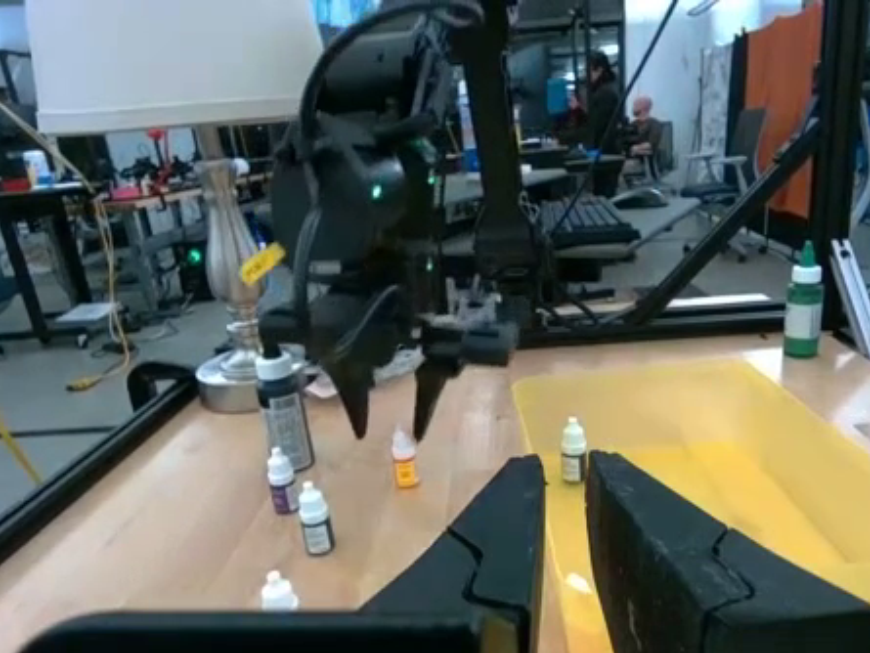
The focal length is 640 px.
Prompt: Would the gripper still be short of the white bottle at (317,524) after advancing 22 inches in the direction it points?
Response: No.

Prompt: In which lateral direction, left or right, does the white bottle at (317,524) sit relative to the gripper?
Response: It's left for the white bottle at (317,524).

Prompt: Check the wrist cam and decide if the hand goes up or down to aim at the white bottle at (317,524).
Response: I'd say down.

